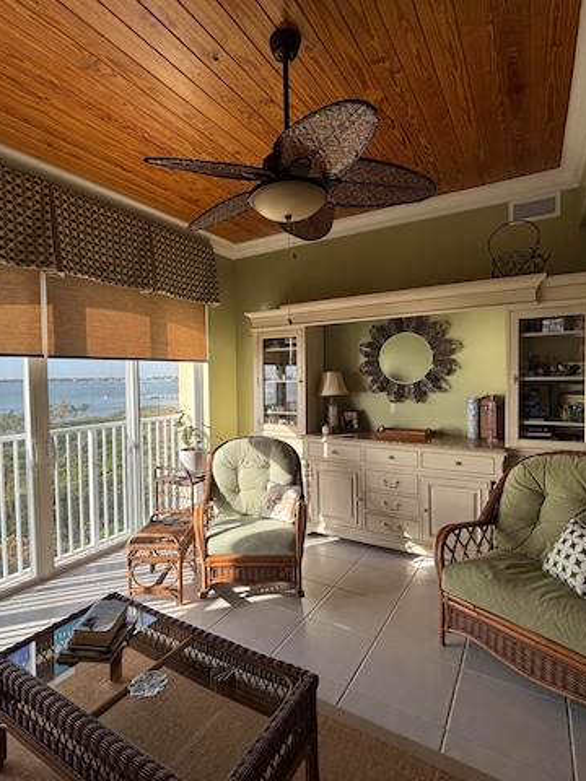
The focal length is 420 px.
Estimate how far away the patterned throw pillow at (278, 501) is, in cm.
297.3
